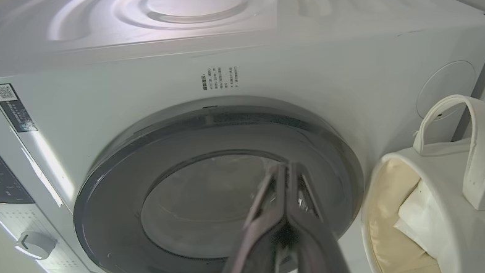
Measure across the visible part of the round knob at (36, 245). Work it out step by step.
Actual size ≈ 5.7 cm
Opposite edges: (20, 237), (51, 252)
Size in pixels = √((51 − 20)² + (252 − 237)²) = 34 px
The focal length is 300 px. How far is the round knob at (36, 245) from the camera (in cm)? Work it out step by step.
Distance = focal length × actual size / size in pixels = 300 × 5.7 / 34 = 50.3 cm
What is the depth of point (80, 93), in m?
0.366
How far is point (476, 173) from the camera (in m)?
0.346
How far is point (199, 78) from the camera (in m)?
0.394
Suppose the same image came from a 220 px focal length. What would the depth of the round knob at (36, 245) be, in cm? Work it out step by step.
Distance = focal length × actual size / size in pixels = 220 × 5.7 / 34 = 36.9 cm
